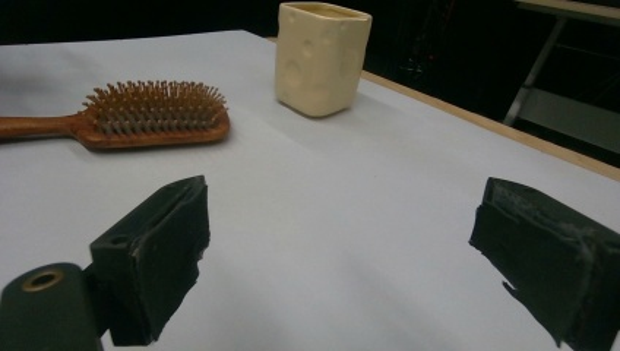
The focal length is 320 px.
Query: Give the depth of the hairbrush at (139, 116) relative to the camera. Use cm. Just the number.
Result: 27.4
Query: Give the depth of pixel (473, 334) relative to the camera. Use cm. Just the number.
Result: 17.5
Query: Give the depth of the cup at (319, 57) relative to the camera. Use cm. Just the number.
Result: 32.4
